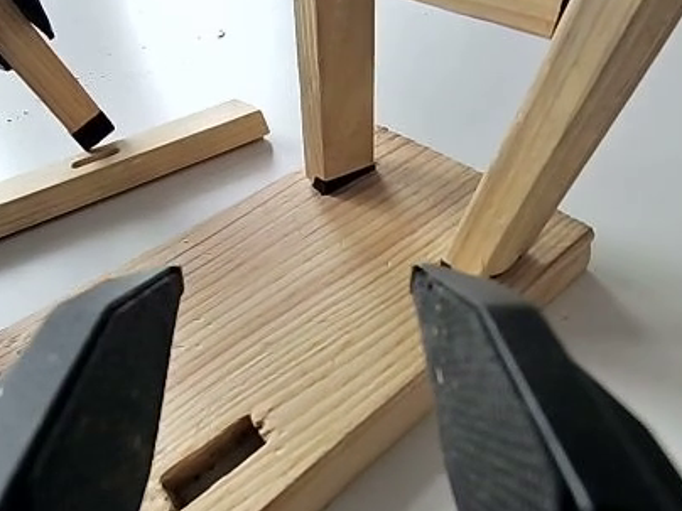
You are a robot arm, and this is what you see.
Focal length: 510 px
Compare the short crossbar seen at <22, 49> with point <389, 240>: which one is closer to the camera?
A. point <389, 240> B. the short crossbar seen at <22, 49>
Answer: A.
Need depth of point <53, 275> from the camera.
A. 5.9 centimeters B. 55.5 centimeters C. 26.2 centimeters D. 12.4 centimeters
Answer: C.
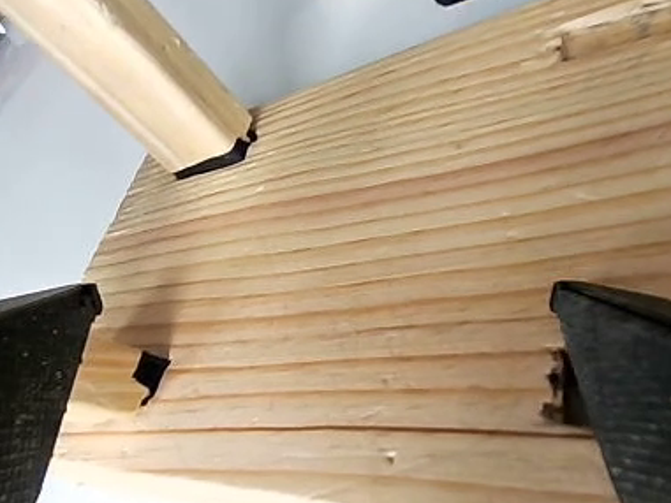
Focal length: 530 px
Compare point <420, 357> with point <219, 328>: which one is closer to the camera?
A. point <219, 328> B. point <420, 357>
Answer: B.
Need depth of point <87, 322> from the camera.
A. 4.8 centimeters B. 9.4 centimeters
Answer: B.
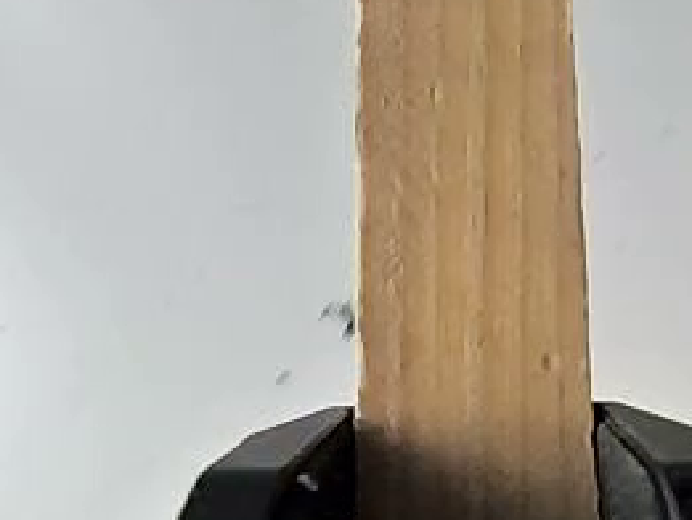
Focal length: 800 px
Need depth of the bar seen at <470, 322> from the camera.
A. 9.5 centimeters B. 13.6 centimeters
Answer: A.
